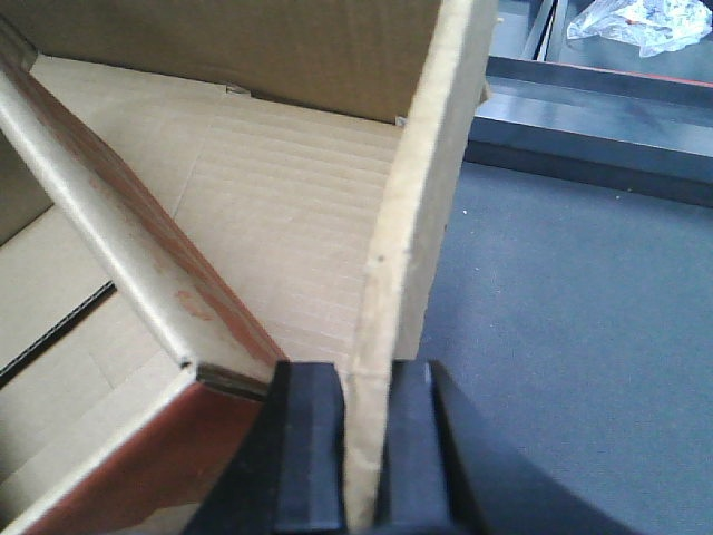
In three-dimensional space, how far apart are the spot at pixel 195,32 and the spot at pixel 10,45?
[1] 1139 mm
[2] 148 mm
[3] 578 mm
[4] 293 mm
2
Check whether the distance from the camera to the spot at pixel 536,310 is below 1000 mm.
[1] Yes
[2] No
1
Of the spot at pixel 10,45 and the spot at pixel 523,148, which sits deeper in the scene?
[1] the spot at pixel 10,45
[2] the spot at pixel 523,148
2
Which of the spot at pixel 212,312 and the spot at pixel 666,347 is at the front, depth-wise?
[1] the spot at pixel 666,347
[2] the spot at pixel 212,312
2
